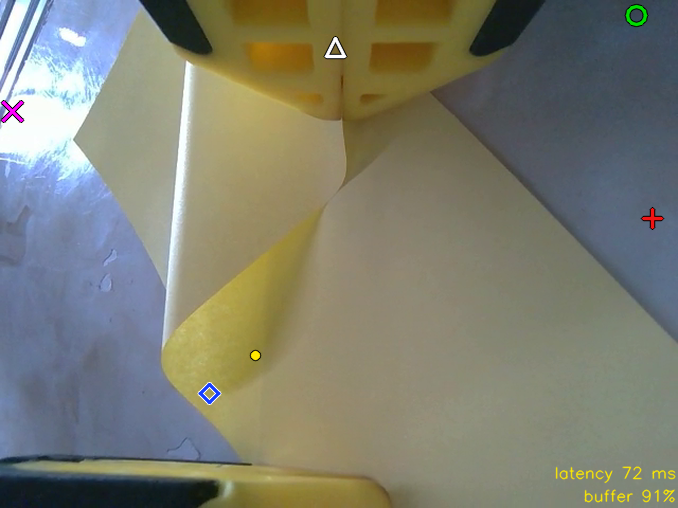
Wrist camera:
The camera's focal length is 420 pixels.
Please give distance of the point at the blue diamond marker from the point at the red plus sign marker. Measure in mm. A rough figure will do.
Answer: About 114 mm
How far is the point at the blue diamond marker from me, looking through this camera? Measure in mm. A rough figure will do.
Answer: About 121 mm
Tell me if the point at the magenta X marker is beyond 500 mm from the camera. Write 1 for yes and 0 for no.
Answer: 0
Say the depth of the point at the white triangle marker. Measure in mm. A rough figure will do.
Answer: About 62 mm
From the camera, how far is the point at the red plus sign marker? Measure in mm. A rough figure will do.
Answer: About 63 mm
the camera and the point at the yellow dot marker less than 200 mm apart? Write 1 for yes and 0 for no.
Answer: 1
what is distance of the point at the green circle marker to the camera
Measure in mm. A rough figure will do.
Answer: About 65 mm
